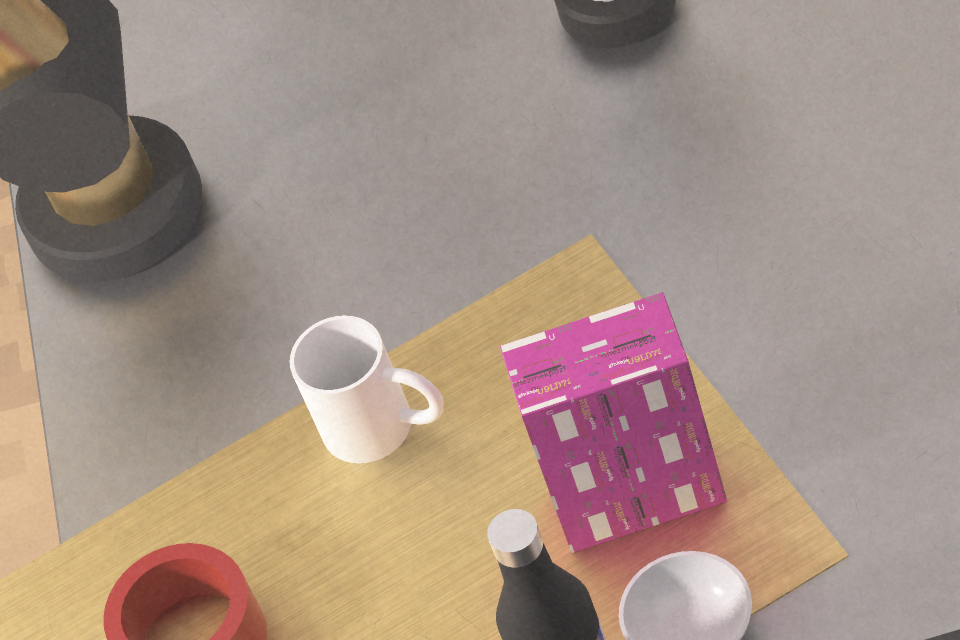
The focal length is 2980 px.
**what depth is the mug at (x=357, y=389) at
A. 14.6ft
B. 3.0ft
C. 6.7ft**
C. 6.7ft

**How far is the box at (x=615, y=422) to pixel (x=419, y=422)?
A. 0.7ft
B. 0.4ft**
A. 0.7ft

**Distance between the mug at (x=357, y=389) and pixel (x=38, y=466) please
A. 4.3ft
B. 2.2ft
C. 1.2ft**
A. 4.3ft

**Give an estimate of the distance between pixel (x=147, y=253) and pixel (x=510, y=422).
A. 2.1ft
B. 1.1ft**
B. 1.1ft

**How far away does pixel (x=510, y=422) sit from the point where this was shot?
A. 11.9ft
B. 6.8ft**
B. 6.8ft

